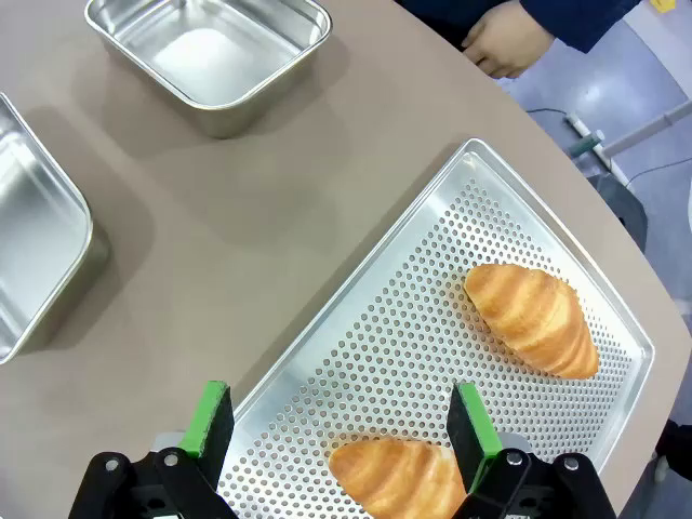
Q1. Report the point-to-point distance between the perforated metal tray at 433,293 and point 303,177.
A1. Roughly 127 millimeters.

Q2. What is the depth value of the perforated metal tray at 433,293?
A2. Roughly 283 millimeters.

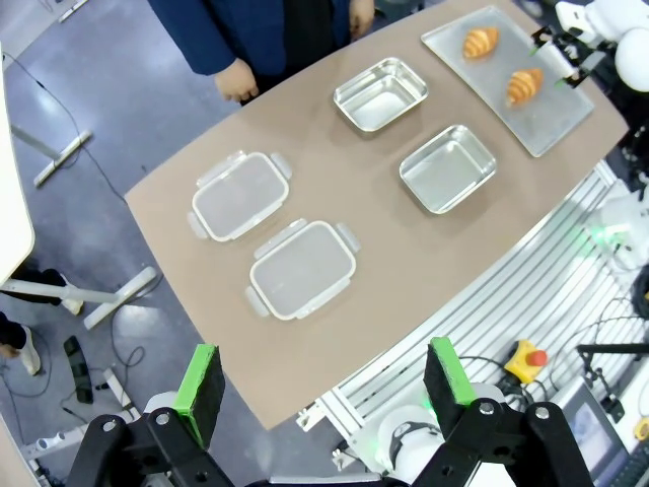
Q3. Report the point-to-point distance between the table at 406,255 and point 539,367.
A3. Roughly 407 millimeters.

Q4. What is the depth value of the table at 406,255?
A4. Roughly 701 millimeters.

